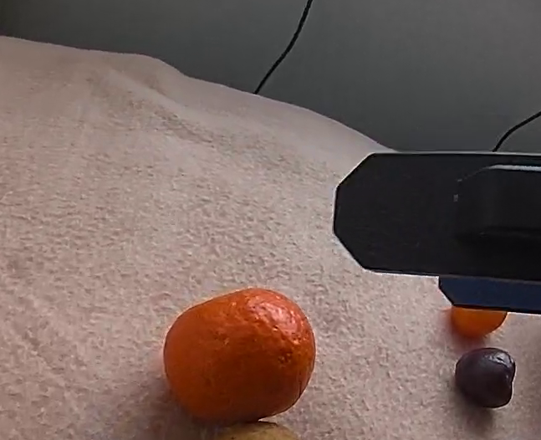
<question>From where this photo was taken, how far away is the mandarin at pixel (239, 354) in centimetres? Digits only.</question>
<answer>11.9</answer>
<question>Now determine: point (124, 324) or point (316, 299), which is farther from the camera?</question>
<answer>point (316, 299)</answer>
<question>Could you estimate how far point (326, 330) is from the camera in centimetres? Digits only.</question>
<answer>17.7</answer>
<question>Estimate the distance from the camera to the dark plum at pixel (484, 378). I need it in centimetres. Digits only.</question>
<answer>17.0</answer>
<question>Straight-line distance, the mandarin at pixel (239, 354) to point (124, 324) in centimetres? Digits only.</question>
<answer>4.7</answer>
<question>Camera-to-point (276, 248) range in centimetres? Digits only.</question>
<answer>20.1</answer>
